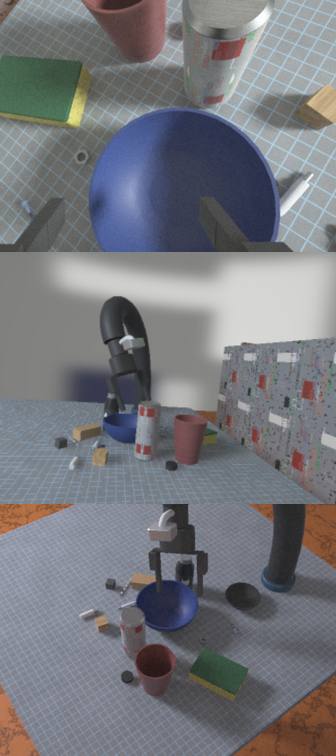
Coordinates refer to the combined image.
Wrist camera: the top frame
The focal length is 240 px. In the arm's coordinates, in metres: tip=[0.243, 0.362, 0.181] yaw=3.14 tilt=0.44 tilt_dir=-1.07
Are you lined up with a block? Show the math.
Block: at (324, 107)
Going straight down, the gripper lands at: (151, 201)
Offset right in the image: about 0.161 m
Offset up in the image: about 0.081 m
Image right, in the arm's axes = (cos(yaw), sin(yaw)) = (cos(3.14), sin(3.14)) = (-1.000, 0.002)
Image up, in the arm's axes = (-sin(yaw), cos(yaw)) = (-0.002, -1.000)
Move = offset right * image right + offset up * image up = 0.161 * (-1.000, 0.002) + 0.081 * (-0.002, -1.000) = (-0.161, -0.081) m
Target = tip + move = (0.243, 0.362) + (-0.161, -0.081) = (0.082, 0.281) m
Distance to move = sqrt((-0.161)^2 + (-0.081)^2) = 0.180 m
Lined up (within 0.02 m)? 0.180 >= 0.02, so no
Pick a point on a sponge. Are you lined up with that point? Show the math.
Sponge: at (40, 90)
Going straight down, the gripper lands at: (151, 201)
Offset right in the image: about -0.121 m
Offset up in the image: about 0.122 m
Image right, in the arm's axes = (cos(yaw), sin(yaw)) = (cos(3.14), sin(3.14)) = (-1.000, 0.002)
Image up, in the arm's axes = (-sin(yaw), cos(yaw)) = (-0.002, -1.000)
Move = offset right * image right + offset up * image up = -0.121 * (-1.000, 0.002) + 0.122 * (-0.002, -1.000) = (0.121, -0.122) m
Target = tip + move = (0.243, 0.362) + (0.121, -0.122) = (0.364, 0.240) m
Distance to move = sqrt(0.121^2 + (-0.122)^2) = 0.172 m
Lined up (within 0.02 m)? 0.172 >= 0.02, so no
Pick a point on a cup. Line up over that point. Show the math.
Cup: at (132, 25)
Going straight down, the gripper lands at: (151, 201)
Offset right in the image: about -0.002 m
Offset up in the image: about 0.153 m
Image right, in the arm's axes = (cos(yaw), sin(yaw)) = (cos(3.14), sin(3.14)) = (-1.000, 0.002)
Image up, in the arm's axes = (-sin(yaw), cos(yaw)) = (-0.002, -1.000)
Move = offset right * image right + offset up * image up = -0.002 * (-1.000, 0.002) + 0.153 * (-0.002, -1.000) = (0.002, -0.153) m
Target = tip + move = (0.243, 0.362) + (0.002, -0.153) = (0.245, 0.209) m
Distance to move = sqrt(0.002^2 + (-0.153)^2) = 0.153 m
Lined up before the move (within 0.02 m)? 0.153 >= 0.02, so no
